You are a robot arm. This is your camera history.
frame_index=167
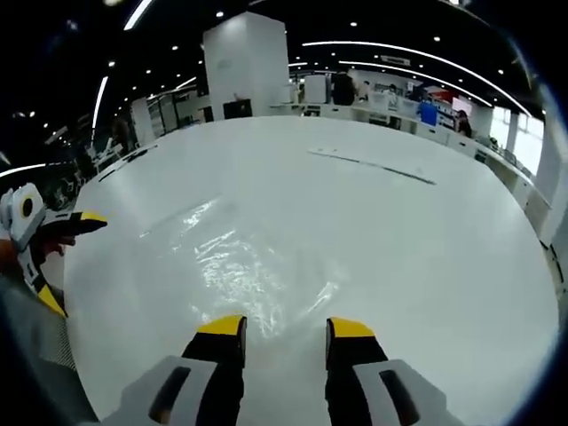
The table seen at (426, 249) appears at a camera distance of 7.0 inches.
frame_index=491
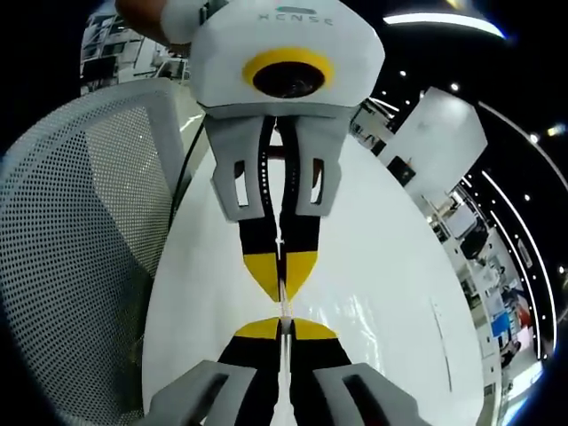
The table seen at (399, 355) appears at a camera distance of 8.4 inches.
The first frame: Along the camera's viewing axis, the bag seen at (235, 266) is 7.2 inches out.
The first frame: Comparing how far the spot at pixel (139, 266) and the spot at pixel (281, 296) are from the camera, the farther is the spot at pixel (139, 266).
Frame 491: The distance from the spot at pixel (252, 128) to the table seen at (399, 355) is 14.4 inches.
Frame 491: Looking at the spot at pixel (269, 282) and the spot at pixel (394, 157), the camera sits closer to the spot at pixel (269, 282).
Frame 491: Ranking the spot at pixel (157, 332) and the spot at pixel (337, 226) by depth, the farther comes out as the spot at pixel (337, 226).
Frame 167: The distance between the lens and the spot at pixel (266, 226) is 9.0 inches.
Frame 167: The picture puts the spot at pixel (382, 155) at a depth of 16.3 inches.
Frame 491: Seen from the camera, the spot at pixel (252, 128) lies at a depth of 3.7 inches.
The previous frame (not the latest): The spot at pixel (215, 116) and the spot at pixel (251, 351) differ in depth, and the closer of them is the spot at pixel (251, 351).
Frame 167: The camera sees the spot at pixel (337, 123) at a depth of 31.2 inches.
